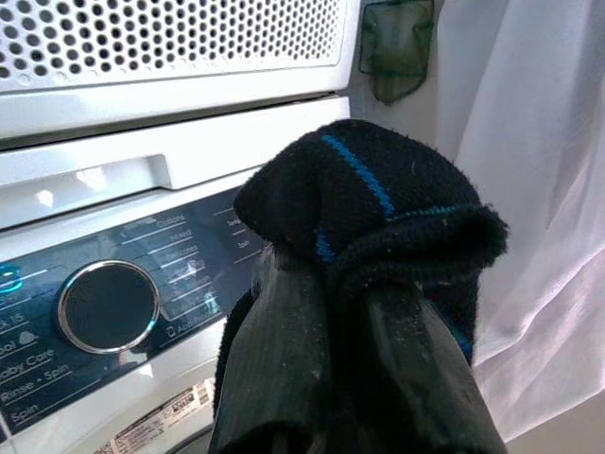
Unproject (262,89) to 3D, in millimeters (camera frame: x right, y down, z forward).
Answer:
(-34, -103, 293)

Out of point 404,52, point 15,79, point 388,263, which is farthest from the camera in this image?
point 404,52

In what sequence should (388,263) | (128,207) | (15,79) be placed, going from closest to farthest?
(388,263), (15,79), (128,207)

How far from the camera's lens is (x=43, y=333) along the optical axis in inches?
8.23

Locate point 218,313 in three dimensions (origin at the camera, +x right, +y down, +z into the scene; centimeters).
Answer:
(-6.5, 6.6, 28.3)

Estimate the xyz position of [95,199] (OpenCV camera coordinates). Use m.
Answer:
(-0.128, -0.015, 0.231)

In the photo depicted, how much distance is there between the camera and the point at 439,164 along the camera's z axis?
7.0 cm

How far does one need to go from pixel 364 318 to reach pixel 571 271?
11.14 inches

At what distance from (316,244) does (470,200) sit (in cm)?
2.9

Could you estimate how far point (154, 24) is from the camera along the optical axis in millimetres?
220

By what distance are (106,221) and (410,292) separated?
0.717 feet

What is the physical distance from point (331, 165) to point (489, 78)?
11.23 inches

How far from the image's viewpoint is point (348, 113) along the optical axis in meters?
0.385

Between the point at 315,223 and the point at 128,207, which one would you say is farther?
the point at 128,207

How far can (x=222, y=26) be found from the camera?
252mm

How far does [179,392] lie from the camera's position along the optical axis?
0.273 meters

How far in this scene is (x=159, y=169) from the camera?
10.10 inches

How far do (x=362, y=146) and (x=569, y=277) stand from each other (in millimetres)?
280

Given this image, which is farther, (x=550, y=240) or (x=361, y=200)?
(x=550, y=240)

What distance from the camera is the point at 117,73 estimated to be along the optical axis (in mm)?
215

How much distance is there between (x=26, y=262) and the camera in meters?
0.204

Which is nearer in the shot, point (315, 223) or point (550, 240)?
point (315, 223)

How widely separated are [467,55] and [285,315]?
1.114 ft
